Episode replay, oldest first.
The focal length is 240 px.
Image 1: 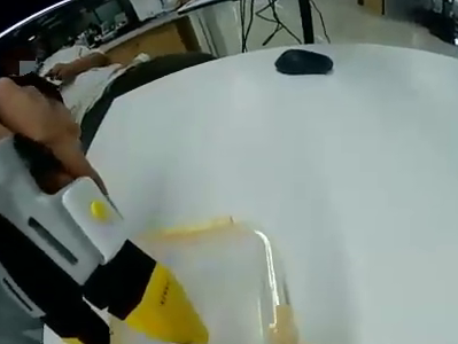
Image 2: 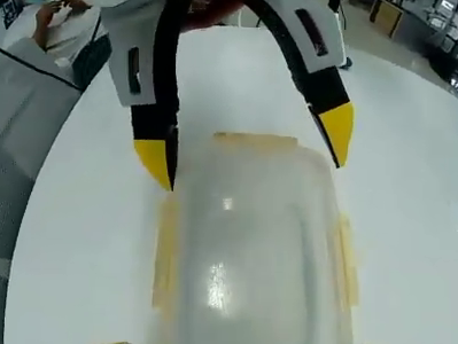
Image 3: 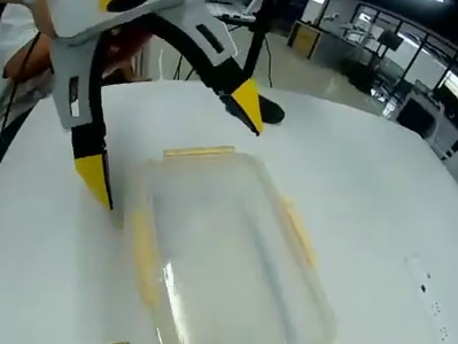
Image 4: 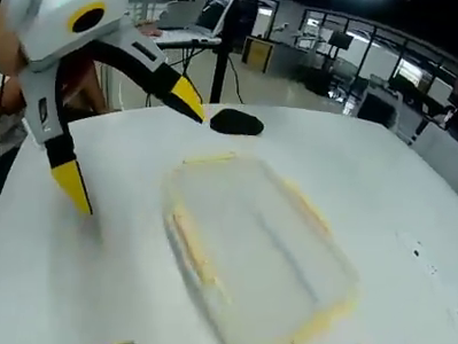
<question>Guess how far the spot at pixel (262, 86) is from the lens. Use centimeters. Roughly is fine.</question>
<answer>About 374 centimetres from the camera.</answer>
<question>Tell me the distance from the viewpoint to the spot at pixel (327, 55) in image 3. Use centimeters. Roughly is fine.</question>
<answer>Roughly 403 centimetres.</answer>
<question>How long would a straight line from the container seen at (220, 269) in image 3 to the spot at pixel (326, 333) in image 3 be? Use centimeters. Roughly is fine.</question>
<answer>About 12 centimetres, straight-line.</answer>
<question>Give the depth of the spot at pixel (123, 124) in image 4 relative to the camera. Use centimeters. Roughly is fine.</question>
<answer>Its depth is about 43 centimetres.</answer>
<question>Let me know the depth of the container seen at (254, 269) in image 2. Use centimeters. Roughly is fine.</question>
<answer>I'd say 19 centimetres.</answer>
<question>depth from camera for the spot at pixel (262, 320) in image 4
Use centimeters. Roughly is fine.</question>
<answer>Looks like 18 centimetres.</answer>
